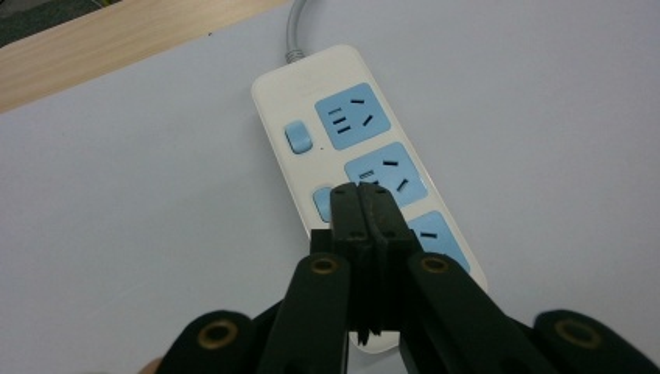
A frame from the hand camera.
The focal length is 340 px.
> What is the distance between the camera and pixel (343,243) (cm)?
I'd estimate 8.2 centimetres.
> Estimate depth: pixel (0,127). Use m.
Estimated at 0.245 metres.
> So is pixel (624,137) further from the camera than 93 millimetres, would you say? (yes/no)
Yes
